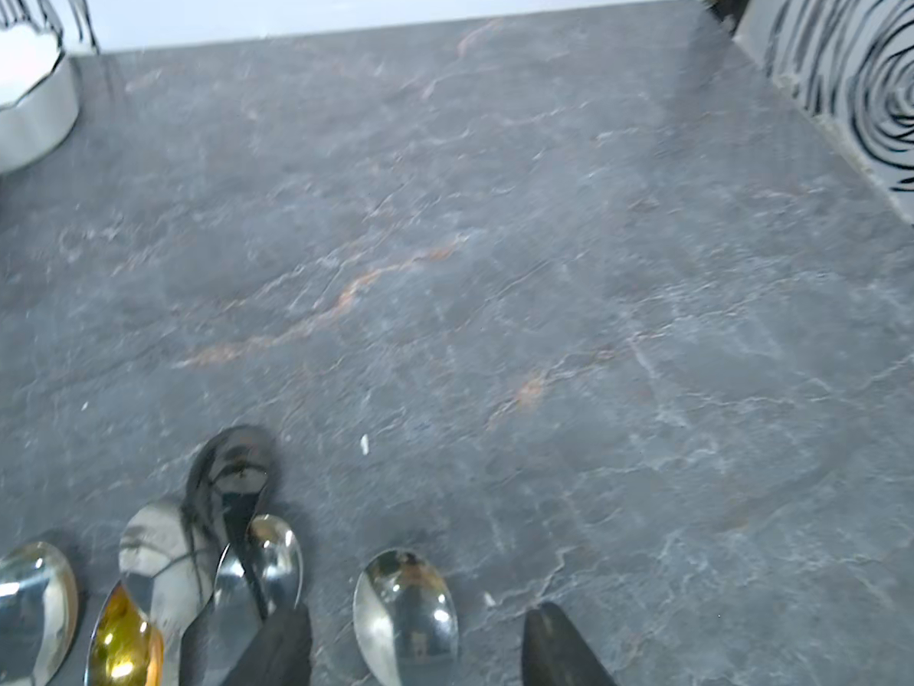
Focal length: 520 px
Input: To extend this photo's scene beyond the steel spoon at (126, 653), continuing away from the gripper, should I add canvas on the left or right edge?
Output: left
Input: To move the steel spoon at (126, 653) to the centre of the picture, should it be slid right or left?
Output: right
